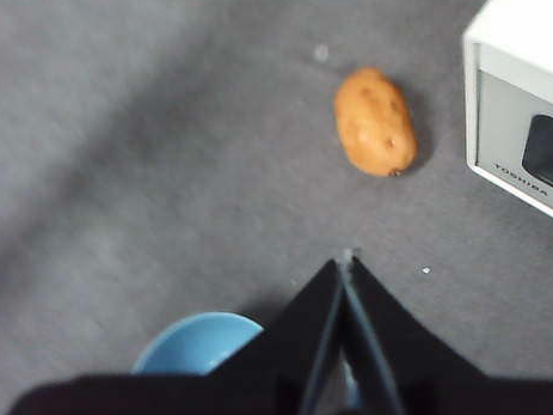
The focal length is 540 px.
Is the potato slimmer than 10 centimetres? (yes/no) yes
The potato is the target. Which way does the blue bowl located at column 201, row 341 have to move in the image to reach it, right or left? right
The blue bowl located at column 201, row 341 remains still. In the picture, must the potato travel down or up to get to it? down
